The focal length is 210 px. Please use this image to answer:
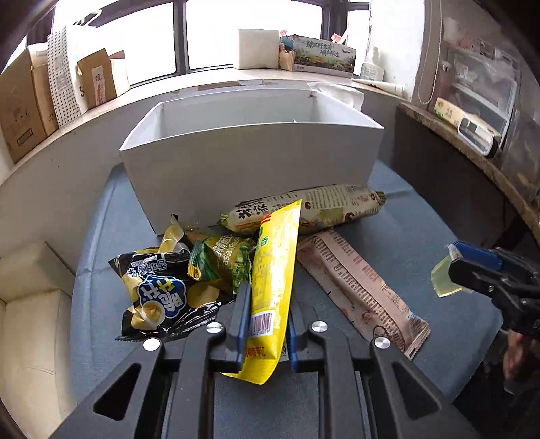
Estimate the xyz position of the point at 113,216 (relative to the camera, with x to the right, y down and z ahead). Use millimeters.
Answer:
(-234, -26, 254)

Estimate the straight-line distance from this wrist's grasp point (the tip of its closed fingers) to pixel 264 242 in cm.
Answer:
3.3

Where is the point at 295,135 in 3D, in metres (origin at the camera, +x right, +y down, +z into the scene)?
(0.028, -0.094, 0.181)

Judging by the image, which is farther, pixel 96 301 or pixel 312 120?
pixel 312 120

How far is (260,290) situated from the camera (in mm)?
99

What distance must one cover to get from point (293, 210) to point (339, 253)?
3.89 inches

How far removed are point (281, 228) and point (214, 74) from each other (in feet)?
2.134

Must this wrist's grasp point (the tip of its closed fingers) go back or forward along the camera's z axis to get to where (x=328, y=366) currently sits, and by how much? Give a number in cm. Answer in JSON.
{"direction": "back", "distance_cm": 7.5}

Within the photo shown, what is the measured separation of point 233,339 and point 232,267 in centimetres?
8.7

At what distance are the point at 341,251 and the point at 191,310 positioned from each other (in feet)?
0.479

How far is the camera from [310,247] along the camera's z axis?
0.660 ft

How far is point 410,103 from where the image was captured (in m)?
0.479

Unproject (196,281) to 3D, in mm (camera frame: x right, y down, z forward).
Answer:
(-55, 37, 155)

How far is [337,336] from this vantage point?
0.070m

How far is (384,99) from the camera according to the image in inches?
18.14

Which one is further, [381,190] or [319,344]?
[381,190]

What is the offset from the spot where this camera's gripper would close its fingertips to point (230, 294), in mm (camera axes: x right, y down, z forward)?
(-29, 14, 31)

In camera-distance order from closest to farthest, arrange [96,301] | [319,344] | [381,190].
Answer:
[319,344] < [96,301] < [381,190]

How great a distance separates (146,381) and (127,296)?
0.174 m

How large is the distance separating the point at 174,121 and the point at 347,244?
1.111ft

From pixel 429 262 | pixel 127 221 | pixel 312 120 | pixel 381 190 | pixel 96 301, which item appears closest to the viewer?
pixel 96 301

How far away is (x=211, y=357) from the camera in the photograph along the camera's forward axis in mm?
63

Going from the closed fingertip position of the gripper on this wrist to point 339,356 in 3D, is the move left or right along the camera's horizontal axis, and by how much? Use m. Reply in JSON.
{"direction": "right", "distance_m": 0.026}

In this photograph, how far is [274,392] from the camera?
131mm

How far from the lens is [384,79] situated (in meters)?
0.535

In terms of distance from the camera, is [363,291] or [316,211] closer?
[363,291]

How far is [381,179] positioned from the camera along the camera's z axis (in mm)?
328
